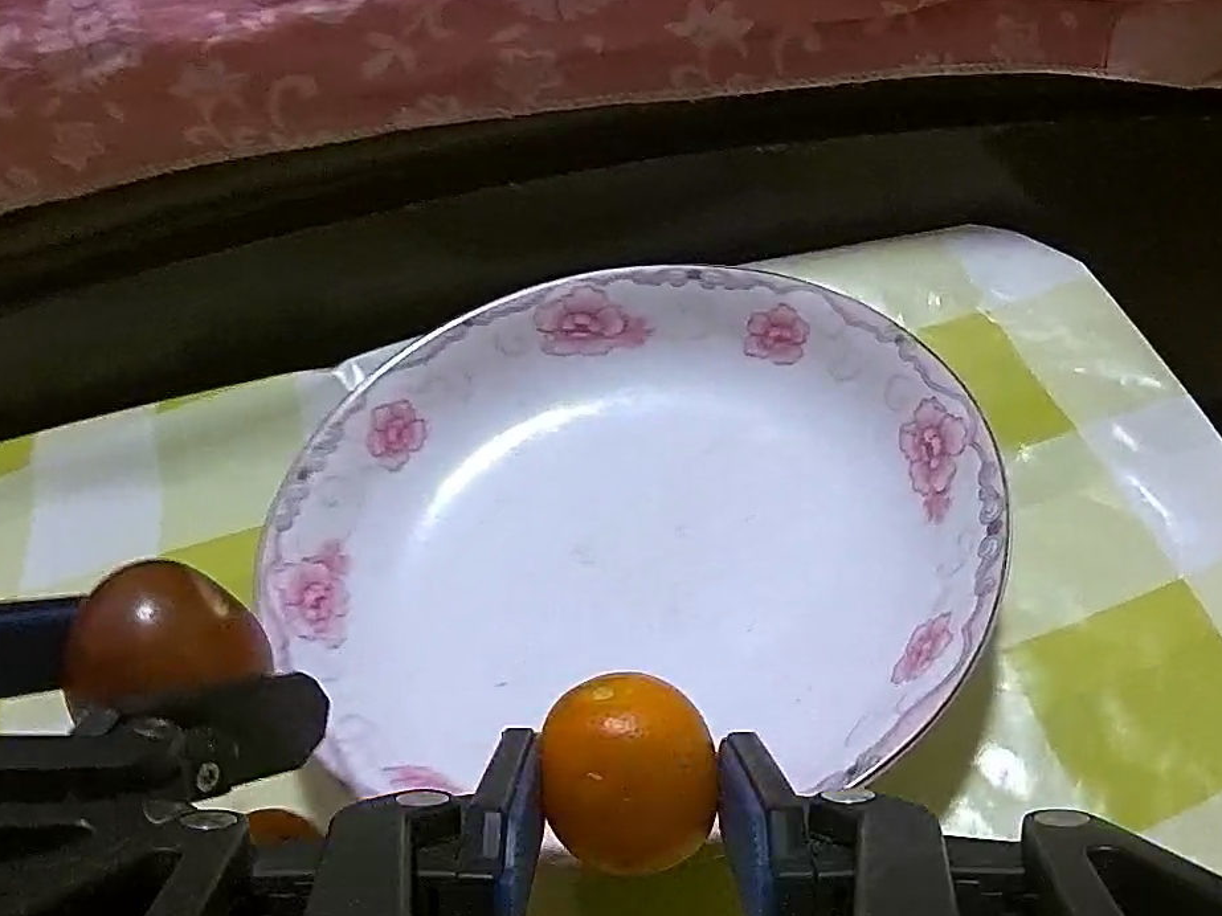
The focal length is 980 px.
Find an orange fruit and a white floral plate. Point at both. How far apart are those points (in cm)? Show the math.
Orange fruit: pixel (628, 757), depth ≈ 13.3 cm
White floral plate: pixel (723, 483), depth ≈ 26.3 cm
Difference across the image ≈ 4.9 cm
Depth difference = 26.3 - 13.3 = 13.0 cm
Total distance = √(difference across the image² + depth difference²) = √(4.9² + 13.0²) = 13.9 cm
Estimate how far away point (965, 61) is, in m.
0.285
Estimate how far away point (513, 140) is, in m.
0.314
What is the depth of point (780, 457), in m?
0.264
